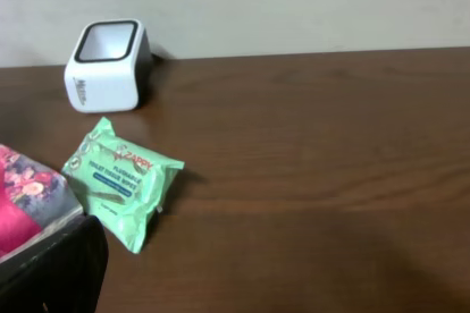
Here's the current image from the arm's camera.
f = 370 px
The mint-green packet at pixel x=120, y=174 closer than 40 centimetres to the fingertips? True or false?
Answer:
true
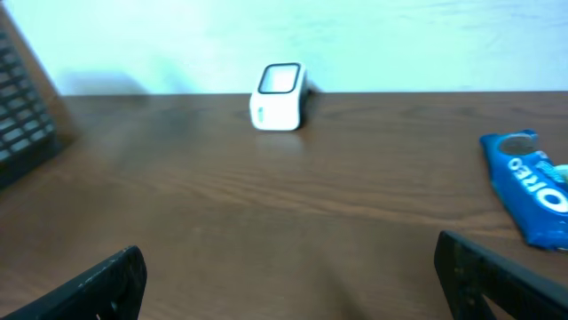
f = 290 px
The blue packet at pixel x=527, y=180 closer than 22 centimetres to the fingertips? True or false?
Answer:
false
